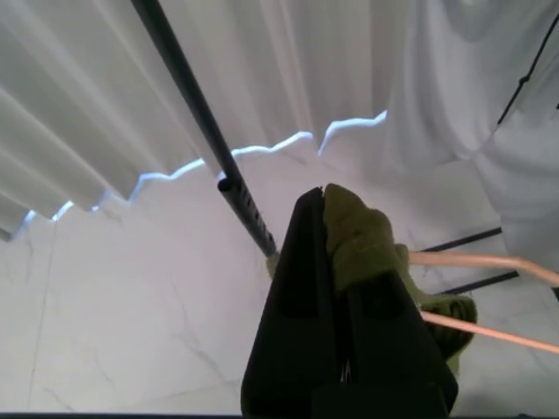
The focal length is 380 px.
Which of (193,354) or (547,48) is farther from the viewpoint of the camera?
(193,354)

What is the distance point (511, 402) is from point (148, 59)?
53.61 inches

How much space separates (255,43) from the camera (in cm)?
112.6

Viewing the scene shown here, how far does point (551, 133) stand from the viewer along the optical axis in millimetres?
518

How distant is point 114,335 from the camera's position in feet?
4.210

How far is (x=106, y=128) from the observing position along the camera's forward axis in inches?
51.46

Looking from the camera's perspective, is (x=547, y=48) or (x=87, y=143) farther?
(x=87, y=143)

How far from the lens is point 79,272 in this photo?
1438 mm

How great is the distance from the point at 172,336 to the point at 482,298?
97.5 centimetres

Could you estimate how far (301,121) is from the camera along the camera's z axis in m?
1.437

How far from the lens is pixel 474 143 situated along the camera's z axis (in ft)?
2.014

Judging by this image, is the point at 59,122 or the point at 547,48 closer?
the point at 547,48

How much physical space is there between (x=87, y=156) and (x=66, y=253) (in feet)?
1.391

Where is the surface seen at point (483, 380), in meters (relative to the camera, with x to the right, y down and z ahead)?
(0.560, 0.467, 0.999)

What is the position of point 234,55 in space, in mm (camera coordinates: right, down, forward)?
(-134, -470, 1152)

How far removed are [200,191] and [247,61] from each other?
55.7 centimetres

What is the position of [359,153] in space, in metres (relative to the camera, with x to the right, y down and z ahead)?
(0.310, -0.217, 1.444)

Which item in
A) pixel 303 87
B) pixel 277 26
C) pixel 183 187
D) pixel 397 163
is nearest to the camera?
pixel 397 163

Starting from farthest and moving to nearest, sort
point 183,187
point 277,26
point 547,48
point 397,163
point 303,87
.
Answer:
1. point 183,187
2. point 303,87
3. point 277,26
4. point 397,163
5. point 547,48

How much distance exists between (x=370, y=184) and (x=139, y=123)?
2.744 ft

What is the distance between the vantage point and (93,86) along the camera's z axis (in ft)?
3.747

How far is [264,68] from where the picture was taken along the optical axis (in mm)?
1209

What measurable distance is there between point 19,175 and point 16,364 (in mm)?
660
